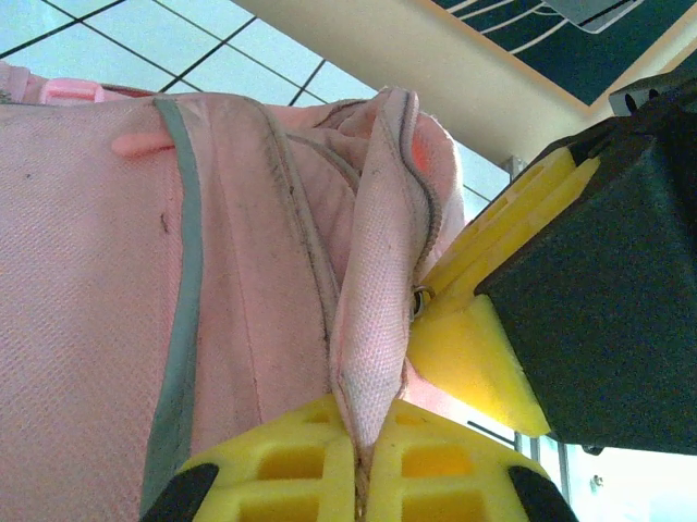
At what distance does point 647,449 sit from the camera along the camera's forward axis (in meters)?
0.083

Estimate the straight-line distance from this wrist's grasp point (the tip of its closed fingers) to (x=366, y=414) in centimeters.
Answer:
2.1

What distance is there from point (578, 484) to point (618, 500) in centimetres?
4.4

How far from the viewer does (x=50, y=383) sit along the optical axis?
18.2cm

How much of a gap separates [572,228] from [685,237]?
17mm

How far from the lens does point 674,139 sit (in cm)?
6.8

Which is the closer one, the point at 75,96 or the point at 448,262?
the point at 448,262

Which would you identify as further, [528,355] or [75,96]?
[75,96]

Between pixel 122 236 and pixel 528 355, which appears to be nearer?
pixel 528 355

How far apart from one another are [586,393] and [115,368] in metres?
0.186

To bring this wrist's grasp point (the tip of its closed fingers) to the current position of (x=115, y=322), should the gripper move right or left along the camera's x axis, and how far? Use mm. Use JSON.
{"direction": "left", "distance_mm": 110}

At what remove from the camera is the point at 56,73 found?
352 millimetres

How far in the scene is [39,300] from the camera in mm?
197

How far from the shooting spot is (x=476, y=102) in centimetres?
60.8

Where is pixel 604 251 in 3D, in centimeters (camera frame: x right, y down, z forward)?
(4.4, -0.2, 7.2)

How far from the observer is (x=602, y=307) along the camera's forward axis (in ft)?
0.252

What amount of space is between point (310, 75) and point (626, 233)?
514mm

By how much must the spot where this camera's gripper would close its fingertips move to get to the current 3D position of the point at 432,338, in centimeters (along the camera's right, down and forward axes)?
(1.9, -1.7, 0.6)

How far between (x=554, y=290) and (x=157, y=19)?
51.6cm

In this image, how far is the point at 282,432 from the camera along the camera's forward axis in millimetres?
74

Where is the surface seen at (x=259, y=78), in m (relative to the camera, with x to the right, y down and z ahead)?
(-0.096, -0.204, 0.473)

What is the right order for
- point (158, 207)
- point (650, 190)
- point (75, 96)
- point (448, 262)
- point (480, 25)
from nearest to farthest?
point (650, 190), point (448, 262), point (158, 207), point (75, 96), point (480, 25)

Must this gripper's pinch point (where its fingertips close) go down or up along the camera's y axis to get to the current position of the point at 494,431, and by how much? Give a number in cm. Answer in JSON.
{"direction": "down", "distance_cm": 10.2}

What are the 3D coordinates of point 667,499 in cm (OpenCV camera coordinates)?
(29.4, 21.7, 39.2)

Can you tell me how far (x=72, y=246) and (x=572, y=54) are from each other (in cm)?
59.5

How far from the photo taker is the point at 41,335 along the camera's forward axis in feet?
0.624

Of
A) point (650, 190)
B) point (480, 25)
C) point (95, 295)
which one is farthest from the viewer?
point (480, 25)
